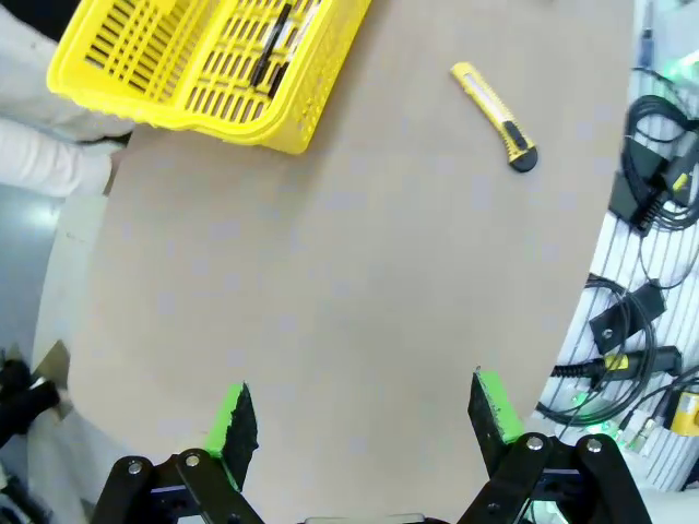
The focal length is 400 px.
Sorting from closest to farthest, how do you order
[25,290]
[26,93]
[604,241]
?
[26,93] < [604,241] < [25,290]

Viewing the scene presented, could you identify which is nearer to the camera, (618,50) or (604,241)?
(618,50)

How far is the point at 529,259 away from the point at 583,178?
12.0 centimetres

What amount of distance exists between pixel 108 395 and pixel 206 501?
0.51m

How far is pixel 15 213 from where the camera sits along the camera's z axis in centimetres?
151.5

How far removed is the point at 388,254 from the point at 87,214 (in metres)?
1.55

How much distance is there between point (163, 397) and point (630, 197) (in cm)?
74.1

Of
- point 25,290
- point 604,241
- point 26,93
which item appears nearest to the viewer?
point 26,93

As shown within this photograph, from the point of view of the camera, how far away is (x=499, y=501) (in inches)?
2.85

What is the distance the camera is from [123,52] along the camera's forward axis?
1.079 ft

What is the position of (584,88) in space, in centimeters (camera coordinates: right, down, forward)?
(29.2, -21.7, 39.0)

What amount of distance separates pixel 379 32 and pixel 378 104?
99 millimetres

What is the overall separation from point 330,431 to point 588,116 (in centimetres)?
48.5

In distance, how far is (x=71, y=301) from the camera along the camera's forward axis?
56.79 inches

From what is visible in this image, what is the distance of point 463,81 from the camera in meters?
0.40

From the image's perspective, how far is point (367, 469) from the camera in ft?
1.39

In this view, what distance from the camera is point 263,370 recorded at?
437mm

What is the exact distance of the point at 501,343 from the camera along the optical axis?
40.8 centimetres

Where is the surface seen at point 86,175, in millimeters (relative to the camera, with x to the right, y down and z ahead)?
(-369, -128, 465)

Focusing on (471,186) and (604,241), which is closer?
(471,186)

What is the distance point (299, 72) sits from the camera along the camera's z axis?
0.24 meters

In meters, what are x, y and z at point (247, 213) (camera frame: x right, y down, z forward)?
(-0.114, -0.059, 0.438)

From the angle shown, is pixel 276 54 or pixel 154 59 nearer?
pixel 154 59
